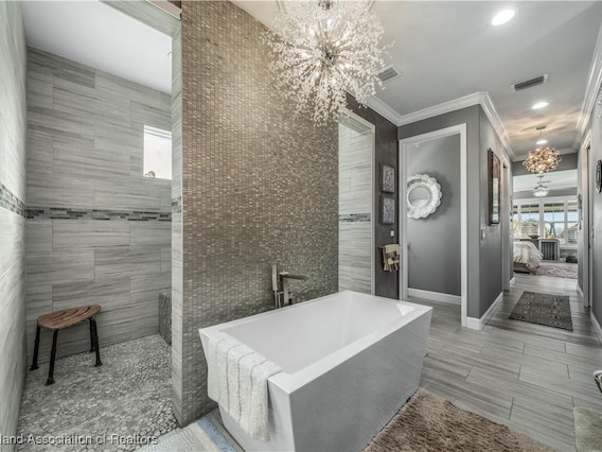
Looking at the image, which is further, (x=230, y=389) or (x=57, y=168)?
(x=57, y=168)

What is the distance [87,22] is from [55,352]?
260 centimetres

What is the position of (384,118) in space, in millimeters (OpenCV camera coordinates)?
(1145, -1473, 3609)

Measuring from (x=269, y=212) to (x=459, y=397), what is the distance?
1.93 meters

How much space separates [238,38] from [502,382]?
10.9ft

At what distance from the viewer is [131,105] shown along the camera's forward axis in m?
2.78

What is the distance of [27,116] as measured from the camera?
2200 millimetres

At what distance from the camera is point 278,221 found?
7.08 ft

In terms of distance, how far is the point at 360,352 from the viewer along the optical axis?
1.27 metres

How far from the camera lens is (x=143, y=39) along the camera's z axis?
2.23m

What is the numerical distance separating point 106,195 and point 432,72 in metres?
3.53

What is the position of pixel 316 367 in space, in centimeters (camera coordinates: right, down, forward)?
(7, 60, 111)

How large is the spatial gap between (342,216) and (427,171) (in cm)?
218

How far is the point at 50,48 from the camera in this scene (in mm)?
2285

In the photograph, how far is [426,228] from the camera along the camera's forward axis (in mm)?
4643

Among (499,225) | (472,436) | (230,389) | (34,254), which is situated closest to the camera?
(230,389)

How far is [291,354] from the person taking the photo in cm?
188

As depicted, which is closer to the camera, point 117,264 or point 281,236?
point 281,236

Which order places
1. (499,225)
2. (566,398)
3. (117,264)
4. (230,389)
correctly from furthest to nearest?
(499,225) > (117,264) > (566,398) > (230,389)

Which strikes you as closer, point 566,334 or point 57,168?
point 57,168

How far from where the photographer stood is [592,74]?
8.74 feet

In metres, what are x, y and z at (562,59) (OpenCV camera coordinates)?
(2.50, -1.58, 2.49)

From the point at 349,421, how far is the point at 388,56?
2.88m
